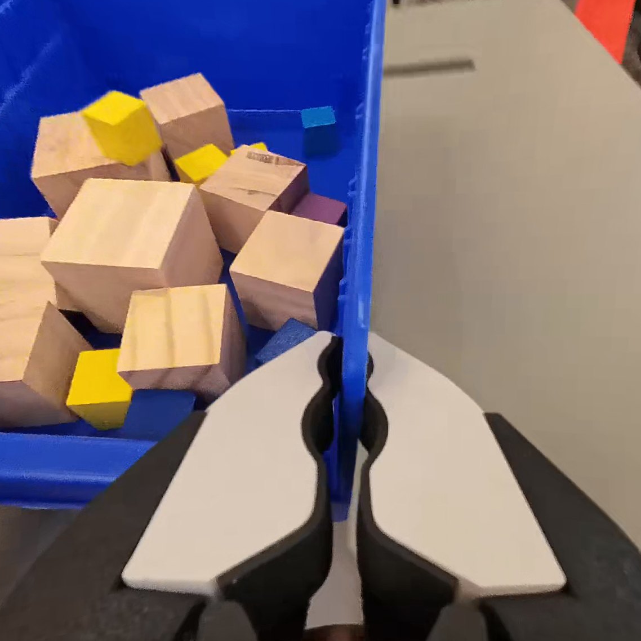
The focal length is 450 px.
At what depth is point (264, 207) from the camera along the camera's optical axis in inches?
8.55

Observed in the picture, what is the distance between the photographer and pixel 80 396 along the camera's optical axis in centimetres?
18.0

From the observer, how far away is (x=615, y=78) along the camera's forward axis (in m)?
0.436

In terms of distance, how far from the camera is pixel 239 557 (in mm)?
63

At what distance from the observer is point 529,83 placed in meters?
0.447

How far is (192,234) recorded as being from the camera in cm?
20.9

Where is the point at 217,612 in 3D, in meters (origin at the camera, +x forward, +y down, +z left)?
(0.056, 0.038, 0.013)

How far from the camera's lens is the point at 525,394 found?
0.765 ft

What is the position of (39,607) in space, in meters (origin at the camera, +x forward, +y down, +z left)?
(0.058, 0.038, 0.037)

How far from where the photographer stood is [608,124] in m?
0.388

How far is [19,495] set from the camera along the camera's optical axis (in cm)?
15.1
